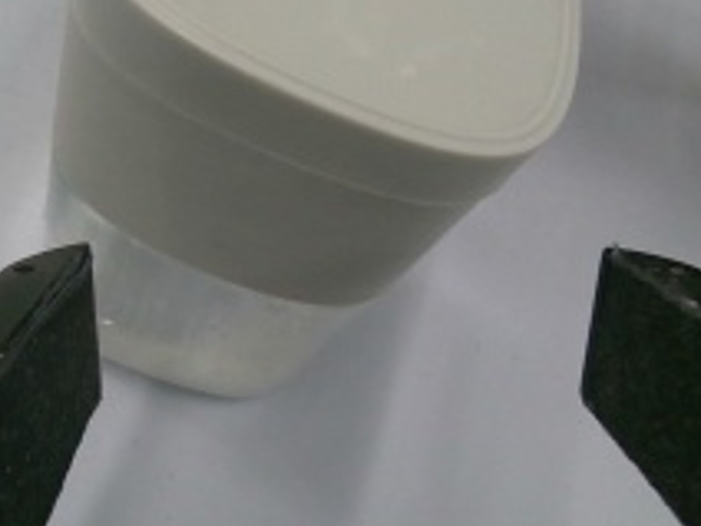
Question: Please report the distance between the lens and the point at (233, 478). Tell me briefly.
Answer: The point at (233, 478) has a depth from the camera of 7.0 in.

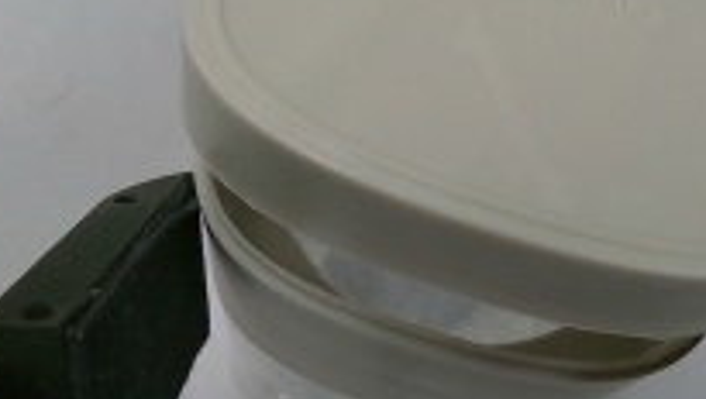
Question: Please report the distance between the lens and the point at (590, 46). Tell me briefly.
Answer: The point at (590, 46) has a depth from the camera of 3.0 in.

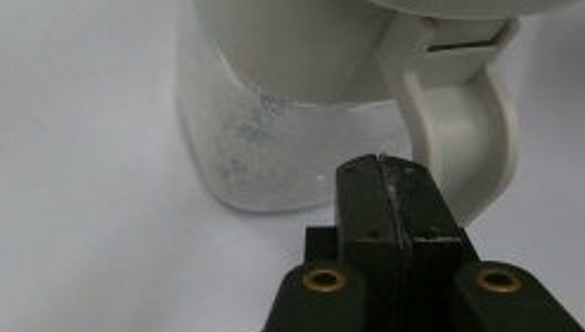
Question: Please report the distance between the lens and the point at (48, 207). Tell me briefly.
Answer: The point at (48, 207) has a depth from the camera of 6.4 in.

